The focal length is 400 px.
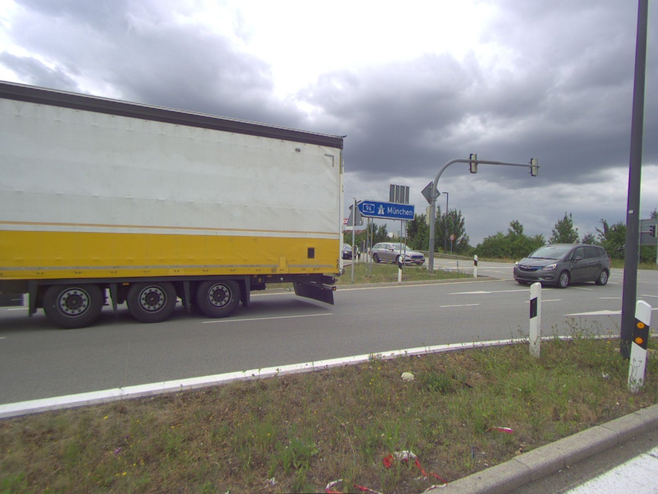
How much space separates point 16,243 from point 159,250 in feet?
7.33

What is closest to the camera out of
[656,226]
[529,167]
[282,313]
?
[282,313]

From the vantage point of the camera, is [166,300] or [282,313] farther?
[282,313]

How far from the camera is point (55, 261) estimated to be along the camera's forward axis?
22.8 feet

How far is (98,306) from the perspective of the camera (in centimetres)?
727

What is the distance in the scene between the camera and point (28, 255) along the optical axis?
22.4ft

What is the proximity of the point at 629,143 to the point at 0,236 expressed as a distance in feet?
31.3

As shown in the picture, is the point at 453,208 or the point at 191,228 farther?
the point at 453,208

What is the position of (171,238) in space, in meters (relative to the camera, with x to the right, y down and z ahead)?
(-3.10, -0.16, 7.92)

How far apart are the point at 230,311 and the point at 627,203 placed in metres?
7.21

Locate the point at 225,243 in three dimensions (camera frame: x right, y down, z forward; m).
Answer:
(-2.15, -0.07, 8.43)

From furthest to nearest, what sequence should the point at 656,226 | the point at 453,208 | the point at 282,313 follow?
1. the point at 453,208
2. the point at 656,226
3. the point at 282,313

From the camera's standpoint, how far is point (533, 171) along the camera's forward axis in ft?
80.9

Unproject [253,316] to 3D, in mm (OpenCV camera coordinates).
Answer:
(-1540, 1368, 8217)

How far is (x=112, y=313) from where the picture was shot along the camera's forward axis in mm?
7409

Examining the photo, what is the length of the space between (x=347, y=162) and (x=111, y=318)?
6.04 m

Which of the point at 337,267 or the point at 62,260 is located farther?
the point at 337,267

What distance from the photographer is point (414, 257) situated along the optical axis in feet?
89.5

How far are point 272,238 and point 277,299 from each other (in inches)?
96.5

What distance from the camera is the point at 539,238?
45.0 m

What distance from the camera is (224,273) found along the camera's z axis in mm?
8484

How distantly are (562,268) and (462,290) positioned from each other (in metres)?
4.98

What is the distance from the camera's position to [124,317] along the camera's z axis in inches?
296
